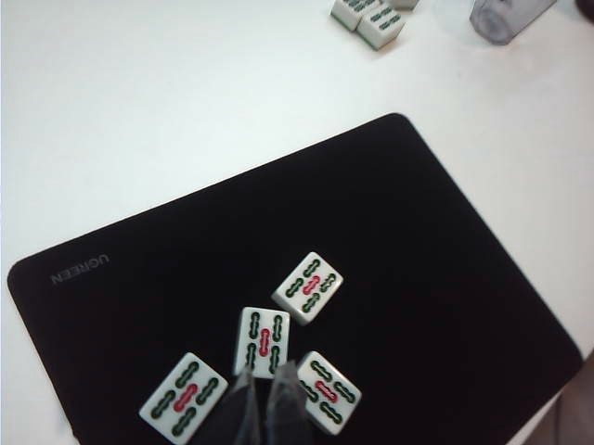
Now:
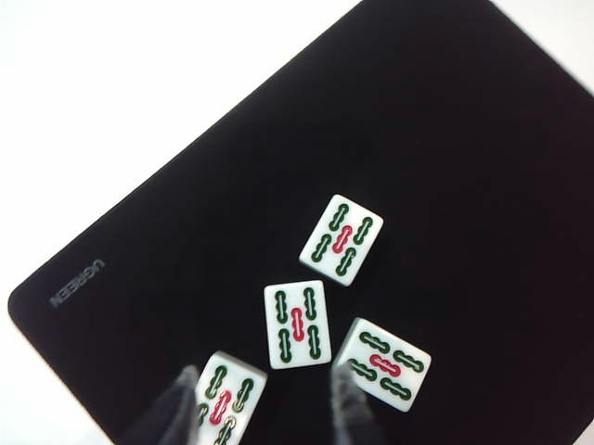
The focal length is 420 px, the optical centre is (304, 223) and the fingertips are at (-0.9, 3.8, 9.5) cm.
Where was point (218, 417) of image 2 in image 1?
[181, 405]
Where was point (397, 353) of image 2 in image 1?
[336, 383]
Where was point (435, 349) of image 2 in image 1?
[366, 388]
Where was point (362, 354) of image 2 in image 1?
[310, 378]
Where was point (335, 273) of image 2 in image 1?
[301, 309]
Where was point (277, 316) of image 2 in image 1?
[250, 332]
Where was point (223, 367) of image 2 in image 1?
[196, 363]
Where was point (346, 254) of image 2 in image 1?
[312, 297]
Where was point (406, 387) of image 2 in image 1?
[339, 413]
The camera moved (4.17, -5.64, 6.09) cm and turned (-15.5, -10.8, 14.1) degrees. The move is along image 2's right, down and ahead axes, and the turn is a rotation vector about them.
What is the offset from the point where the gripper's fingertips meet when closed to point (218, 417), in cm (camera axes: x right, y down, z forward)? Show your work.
Match in image 1: (181, 405)
Lens distortion: small
Corrected for the turn = (181, 405) rotated by (15.5, 10.8, -14.1) degrees = (299, 291)
Disparity in y = 291 − 417 = -126 px
Pixels from centre = 291 − 223 = 68 px
Depth = (focal length × move down − pixels from centre × move ahead) ÷ disparity = (420 × (-5.64) − 68 × 6.09) ÷ (-126) = (-2368.8 − 414.12) ÷ (-126) = -2782.92 ÷ (-126) = 22.1 cm
Right of the camera = (x − centre x) × depth ÷ focal length = (218 − 304) × 22.1 ÷ 420 = -4.5 cm
Down from the camera = (y − centre y) × depth ÷ focal length = (417 − 223) × 22.1 ÷ 420 = 10.2 cm
Offset = (right, down, depth) − fingertips = (-4.5, 10.2, 22.1) − (-0.9, 3.8, 9.5) = (-3.6, 6.4, 12.6) cm
Would closing now pinch that exact spot? no
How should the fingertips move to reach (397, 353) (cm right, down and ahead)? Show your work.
Match in image 1: (336, 383)
Lens distortion: small
Corrected for the turn = (336, 383) rotated by (15.5, 10.8, -14.1) degrees = (437, 245)
Disparity in y = 245 − 353 = -108 px
Pixels from centre = 245 − 223 = 22 px
Depth = (focal length × move down − pixels from centre × move ahead) ÷ disparity = (420 × (-5.64) − 22 × 6.09) ÷ (-108) = (-2368.8 − 133.98) ÷ (-108) = -2502.78 ÷ (-108) = 23.2 cm
Right of the camera = (x − centre x) × depth ÷ focal length = (397 − 304) × 23.2 ÷ 420 = 5.1 cm
Down from the camera = (y − centre y) × depth ÷ focal length = (353 − 223) × 23.2 ÷ 420 = 7.2 cm
Offset = (right, down, depth) − fingertips = (5.1, 7.2, 23.2) − (-0.9, 3.8, 9.5) = (6.0, 3.4, 13.7) cm
Would closing now pinch that exact spot? no
